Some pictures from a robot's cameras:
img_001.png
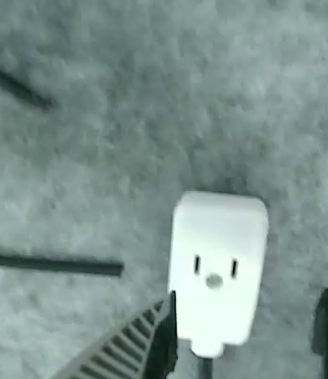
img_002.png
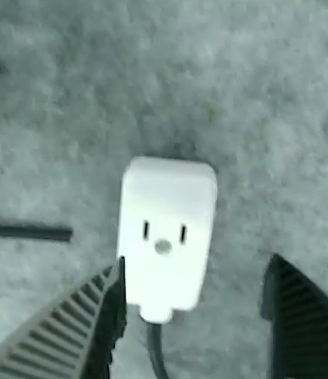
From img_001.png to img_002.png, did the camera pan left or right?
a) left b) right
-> b
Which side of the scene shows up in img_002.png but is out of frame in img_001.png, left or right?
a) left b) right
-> b
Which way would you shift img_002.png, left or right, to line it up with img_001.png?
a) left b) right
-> b
